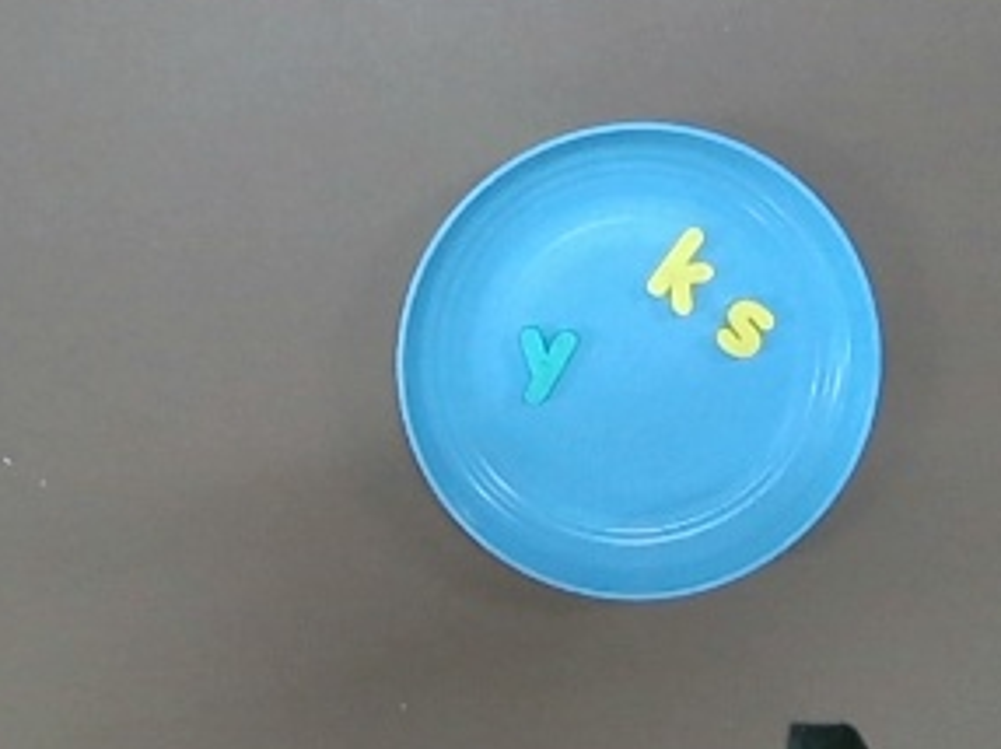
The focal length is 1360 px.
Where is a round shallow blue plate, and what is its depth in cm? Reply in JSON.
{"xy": [642, 351], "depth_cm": 57.0}
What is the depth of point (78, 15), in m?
0.566
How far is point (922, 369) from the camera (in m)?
0.577
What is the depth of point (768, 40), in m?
0.566
